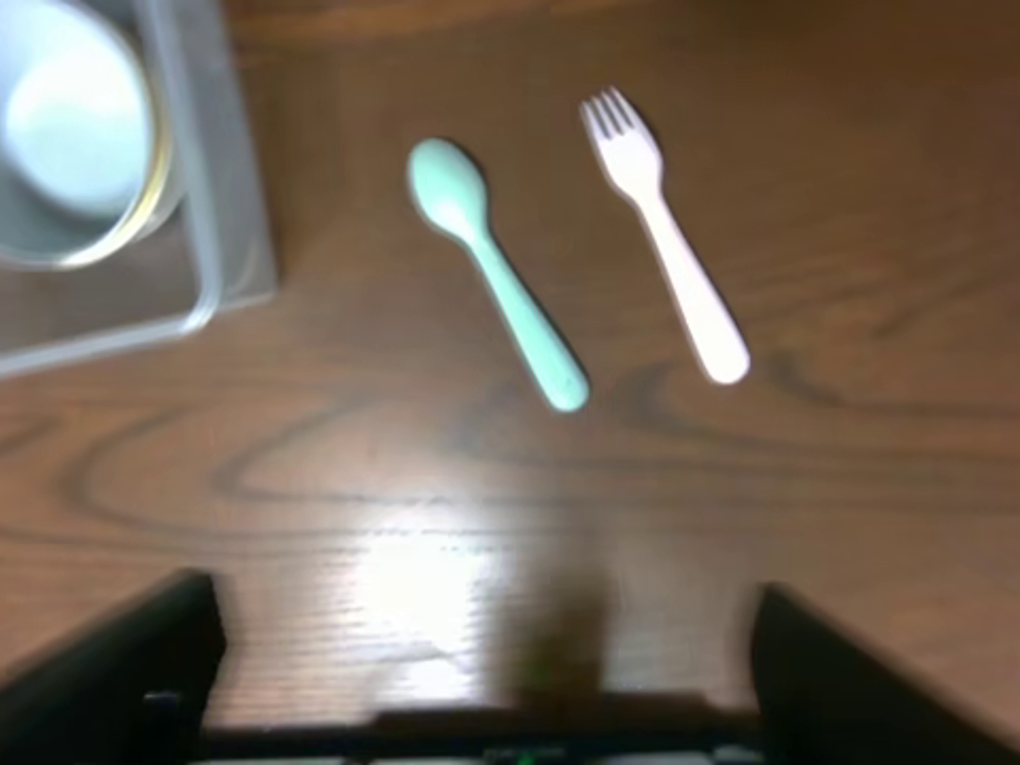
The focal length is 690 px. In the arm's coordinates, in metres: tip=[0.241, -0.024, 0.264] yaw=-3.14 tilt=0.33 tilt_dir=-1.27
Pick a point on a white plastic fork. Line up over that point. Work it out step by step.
White plastic fork: pixel (621, 139)
Spot straight below the gripper: (531, 389)
Offset right in the image ≈ 0.043 m
Offset up in the image ≈ 0.127 m
Image right, in the arm's axes = (cos(yaw), sin(yaw)) = (cos(-3.14), sin(-3.14)) = (-1.000, -0.002)
Image up, in the arm's axes = (-sin(yaw), cos(yaw)) = (0.002, -1.000)
Move = offset right × image right + offset up × image up = 0.043 × (-1.000, -0.002) + 0.127 × (0.002, -1.000) = (-0.043, -0.127) m
Target = tip + move = (0.241, -0.024) + (-0.043, -0.127) = (0.198, -0.151) m
Distance to move = √((-0.043)² + (-0.127)²) = 0.134 m
Lined up already (within 0.02 m)? 0.134 ≥ 0.02, so no
